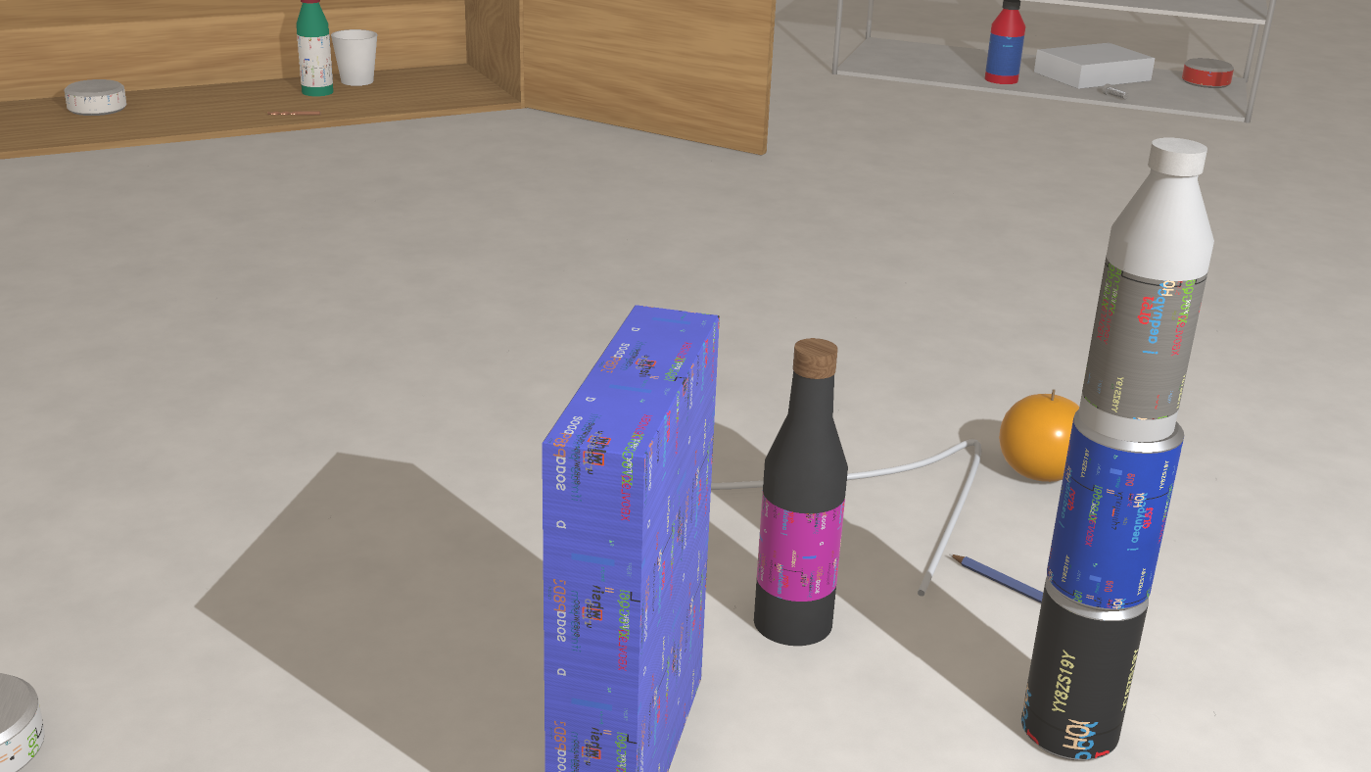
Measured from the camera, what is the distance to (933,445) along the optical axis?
1.363 meters

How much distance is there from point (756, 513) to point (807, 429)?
0.808ft

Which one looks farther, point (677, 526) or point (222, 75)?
point (222, 75)

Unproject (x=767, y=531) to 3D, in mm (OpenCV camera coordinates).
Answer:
(59, 105, 1048)

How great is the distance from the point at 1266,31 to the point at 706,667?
1.764 meters

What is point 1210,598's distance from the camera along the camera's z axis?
1.152 meters

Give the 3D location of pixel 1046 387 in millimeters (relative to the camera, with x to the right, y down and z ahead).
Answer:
(370, 2, 1482)

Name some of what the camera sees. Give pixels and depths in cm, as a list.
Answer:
- bottle [802,507]: 102.2 cm

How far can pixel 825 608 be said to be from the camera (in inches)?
42.14

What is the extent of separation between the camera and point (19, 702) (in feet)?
3.063

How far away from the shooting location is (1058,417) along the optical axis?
126.9cm

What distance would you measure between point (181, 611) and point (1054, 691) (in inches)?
25.04

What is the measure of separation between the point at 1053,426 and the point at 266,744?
2.304 ft

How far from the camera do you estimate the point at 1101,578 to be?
2.964 feet

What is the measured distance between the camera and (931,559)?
1.178m

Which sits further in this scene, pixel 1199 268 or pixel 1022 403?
pixel 1022 403

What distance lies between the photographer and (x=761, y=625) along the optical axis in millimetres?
1084

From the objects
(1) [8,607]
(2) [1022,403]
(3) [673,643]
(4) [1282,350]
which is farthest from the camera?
(4) [1282,350]
